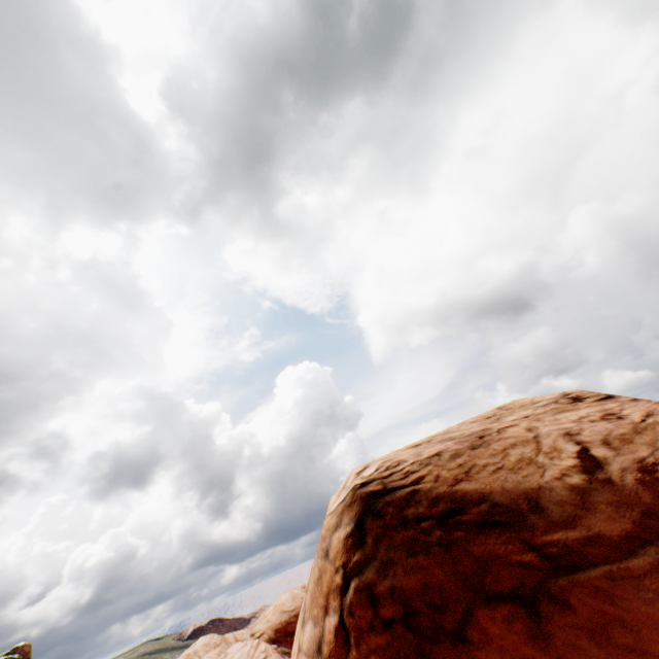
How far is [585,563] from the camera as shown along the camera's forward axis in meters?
3.98

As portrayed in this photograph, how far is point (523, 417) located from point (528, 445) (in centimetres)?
287

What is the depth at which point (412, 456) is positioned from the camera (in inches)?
274

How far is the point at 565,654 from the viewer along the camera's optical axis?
3.48 metres

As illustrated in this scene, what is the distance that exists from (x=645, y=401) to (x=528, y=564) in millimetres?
6188

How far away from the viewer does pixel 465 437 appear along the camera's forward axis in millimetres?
7609

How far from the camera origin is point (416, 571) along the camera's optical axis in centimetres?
448

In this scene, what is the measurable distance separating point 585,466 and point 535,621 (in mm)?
2663

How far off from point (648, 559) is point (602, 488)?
996mm

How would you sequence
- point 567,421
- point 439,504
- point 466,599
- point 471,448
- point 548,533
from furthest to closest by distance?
point 567,421, point 471,448, point 439,504, point 548,533, point 466,599

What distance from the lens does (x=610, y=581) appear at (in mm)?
3773

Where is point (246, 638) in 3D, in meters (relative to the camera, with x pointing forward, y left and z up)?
(26.45, 6.65, -24.84)

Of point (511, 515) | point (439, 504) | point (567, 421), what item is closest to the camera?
point (511, 515)

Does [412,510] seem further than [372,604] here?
Yes

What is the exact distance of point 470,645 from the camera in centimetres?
383

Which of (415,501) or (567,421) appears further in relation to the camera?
(567,421)

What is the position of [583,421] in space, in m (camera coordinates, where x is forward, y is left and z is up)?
(7.12, -5.48, -1.99)

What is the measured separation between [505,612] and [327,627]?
257 centimetres

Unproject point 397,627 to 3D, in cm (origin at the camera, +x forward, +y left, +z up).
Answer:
(421, -88, -381)

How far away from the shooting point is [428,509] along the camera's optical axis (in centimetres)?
504

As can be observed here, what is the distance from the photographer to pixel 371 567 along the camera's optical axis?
4.73 metres

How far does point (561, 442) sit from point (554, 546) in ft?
8.59
